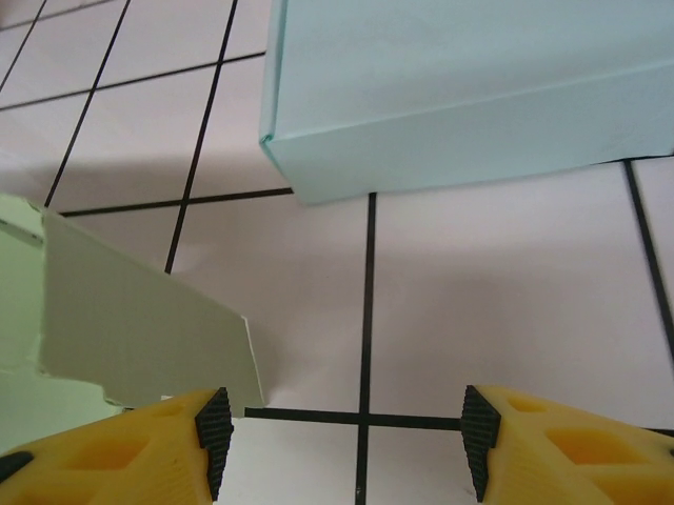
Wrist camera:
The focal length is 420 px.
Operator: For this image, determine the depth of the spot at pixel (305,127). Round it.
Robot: Looks like 6 inches.
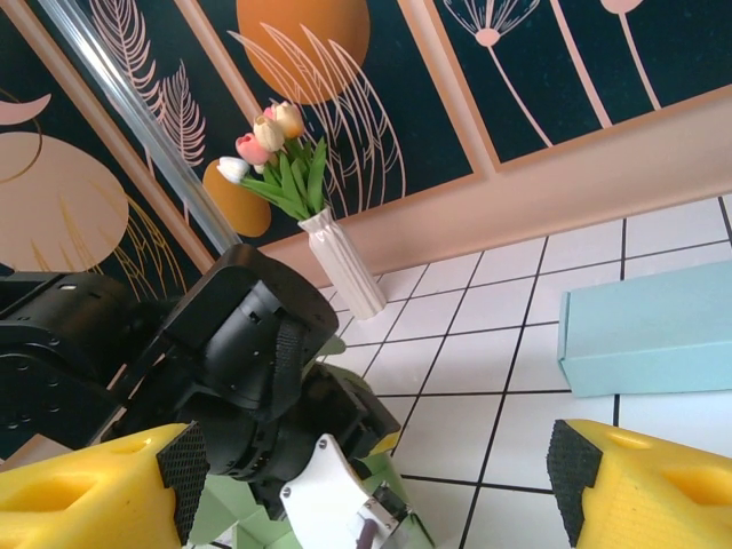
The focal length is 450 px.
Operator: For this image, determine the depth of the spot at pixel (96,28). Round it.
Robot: Looks like 33 inches.
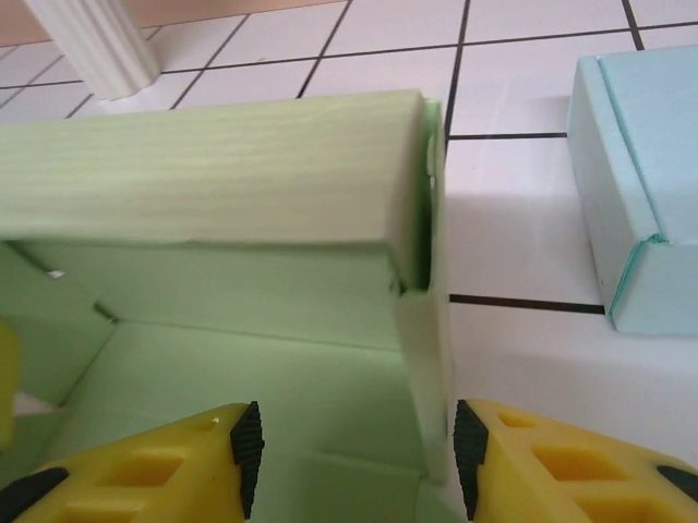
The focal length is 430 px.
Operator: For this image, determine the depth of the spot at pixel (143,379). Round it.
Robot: Looks like 7 inches.
